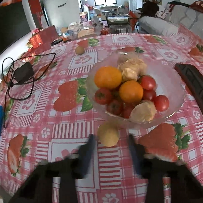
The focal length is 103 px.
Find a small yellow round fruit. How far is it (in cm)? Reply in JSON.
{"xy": [108, 134], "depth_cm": 11.1}
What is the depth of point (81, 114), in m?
0.15
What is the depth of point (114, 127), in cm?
11.6
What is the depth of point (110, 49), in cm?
25.9
